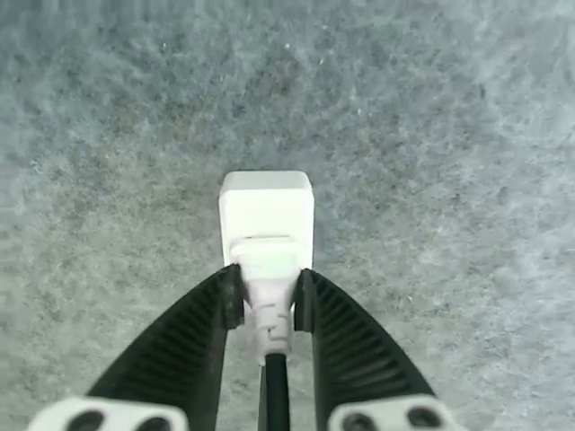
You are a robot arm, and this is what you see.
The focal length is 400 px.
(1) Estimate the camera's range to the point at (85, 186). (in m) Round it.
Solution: 0.15 metres.
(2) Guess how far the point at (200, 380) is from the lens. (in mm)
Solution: 86 millimetres.
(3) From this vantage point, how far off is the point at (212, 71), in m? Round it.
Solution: 0.12 metres.
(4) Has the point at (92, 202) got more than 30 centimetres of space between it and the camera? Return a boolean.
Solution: False
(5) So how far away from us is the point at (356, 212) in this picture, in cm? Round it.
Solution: 14 centimetres.
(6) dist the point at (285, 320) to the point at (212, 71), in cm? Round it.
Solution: 8 centimetres.
